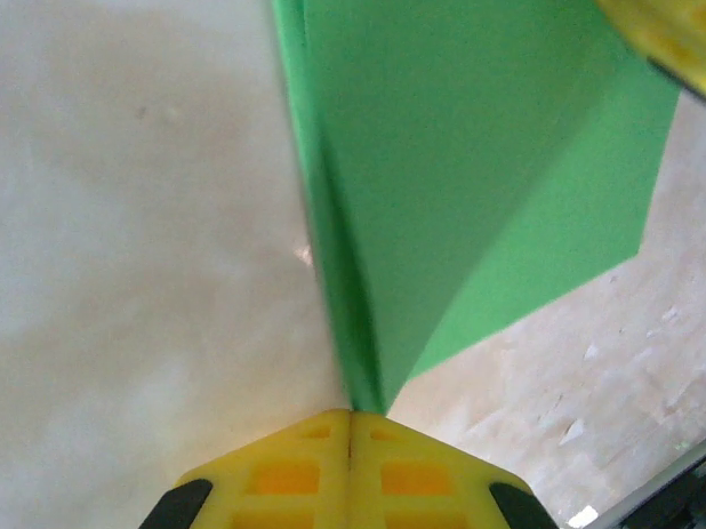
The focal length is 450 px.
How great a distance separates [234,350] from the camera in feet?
0.242

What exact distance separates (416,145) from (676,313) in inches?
6.04

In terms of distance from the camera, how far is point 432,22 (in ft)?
0.218

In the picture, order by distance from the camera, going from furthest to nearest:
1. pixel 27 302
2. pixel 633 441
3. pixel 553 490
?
pixel 633 441 > pixel 553 490 > pixel 27 302

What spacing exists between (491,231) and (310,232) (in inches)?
1.66

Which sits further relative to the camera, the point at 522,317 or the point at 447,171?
the point at 522,317

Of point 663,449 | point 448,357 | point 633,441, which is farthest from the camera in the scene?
point 663,449

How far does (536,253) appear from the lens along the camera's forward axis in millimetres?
106

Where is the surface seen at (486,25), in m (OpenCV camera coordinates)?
(0.021, -0.038, 0.072)

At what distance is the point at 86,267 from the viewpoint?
5.6 centimetres

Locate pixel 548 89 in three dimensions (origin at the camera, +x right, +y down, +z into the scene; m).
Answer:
(0.037, -0.033, 0.085)

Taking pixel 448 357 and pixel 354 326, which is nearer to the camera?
pixel 354 326

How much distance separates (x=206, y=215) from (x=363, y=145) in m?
0.026

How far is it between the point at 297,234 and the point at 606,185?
0.265 feet

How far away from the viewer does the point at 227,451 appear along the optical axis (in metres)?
0.083

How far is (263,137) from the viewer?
6.1 centimetres

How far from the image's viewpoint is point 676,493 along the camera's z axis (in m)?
0.311

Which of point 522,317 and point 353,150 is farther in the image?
point 522,317

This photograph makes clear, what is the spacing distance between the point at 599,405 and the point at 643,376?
0.029 meters

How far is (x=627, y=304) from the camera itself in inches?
5.68

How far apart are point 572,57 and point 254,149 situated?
64 mm

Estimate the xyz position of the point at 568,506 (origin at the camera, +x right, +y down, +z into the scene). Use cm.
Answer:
(10.2, 11.5, 21.0)

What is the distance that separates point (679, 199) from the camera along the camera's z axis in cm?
13.1
